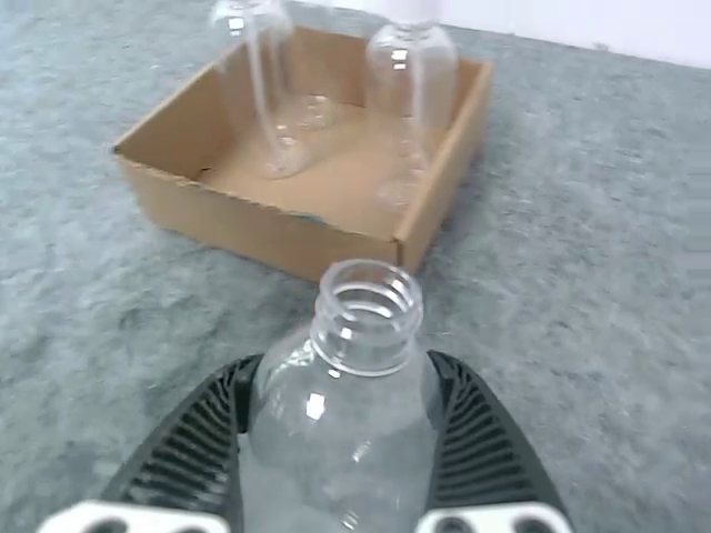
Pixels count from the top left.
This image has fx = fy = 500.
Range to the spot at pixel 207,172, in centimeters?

33.3 centimeters

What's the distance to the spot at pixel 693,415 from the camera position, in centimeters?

19.6 centimeters

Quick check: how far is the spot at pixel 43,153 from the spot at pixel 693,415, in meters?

0.384 meters

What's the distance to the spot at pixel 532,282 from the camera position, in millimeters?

236 millimeters

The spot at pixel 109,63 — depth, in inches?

15.1 inches

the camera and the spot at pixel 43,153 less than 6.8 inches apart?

no

